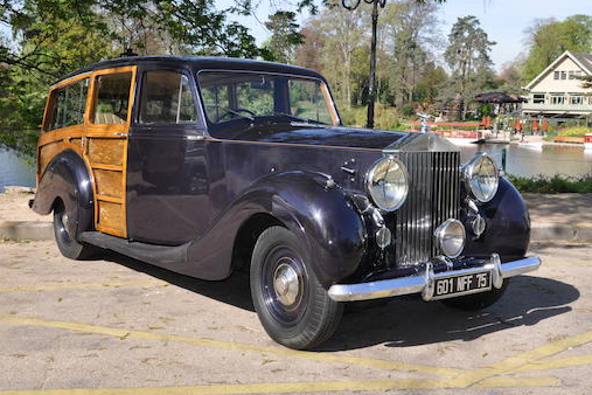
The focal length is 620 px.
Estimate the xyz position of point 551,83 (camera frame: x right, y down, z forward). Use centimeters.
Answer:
(2906, -1294, 6962)

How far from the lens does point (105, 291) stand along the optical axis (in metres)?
5.45

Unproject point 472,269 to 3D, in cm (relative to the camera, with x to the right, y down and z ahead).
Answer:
(115, 47, 406)

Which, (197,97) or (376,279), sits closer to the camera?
(376,279)

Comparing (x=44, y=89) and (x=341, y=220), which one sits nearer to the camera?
(x=341, y=220)

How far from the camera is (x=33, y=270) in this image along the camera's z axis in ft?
20.3

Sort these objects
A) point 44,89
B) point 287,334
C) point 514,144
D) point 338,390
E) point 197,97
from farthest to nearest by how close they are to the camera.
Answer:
1. point 514,144
2. point 44,89
3. point 197,97
4. point 287,334
5. point 338,390

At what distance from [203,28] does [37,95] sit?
6.79 meters

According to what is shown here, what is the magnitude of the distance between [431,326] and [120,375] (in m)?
2.24

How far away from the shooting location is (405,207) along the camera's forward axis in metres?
4.13

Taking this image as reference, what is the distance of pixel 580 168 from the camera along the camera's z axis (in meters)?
23.6

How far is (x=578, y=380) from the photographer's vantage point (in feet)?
11.7

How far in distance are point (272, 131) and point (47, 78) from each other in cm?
1272

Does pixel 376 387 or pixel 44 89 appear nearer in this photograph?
pixel 376 387

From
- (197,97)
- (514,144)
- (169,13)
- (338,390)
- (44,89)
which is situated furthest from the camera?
(514,144)

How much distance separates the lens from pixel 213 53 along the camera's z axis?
1337 centimetres

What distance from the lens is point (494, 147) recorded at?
3758 centimetres

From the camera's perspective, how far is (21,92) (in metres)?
15.8

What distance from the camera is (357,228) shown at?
376 cm

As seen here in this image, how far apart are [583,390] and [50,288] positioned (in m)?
4.30

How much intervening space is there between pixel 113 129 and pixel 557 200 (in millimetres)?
8493

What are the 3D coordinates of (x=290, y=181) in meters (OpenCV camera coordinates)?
(-0.04, -0.10, 4.08)

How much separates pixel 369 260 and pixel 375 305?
1.21ft
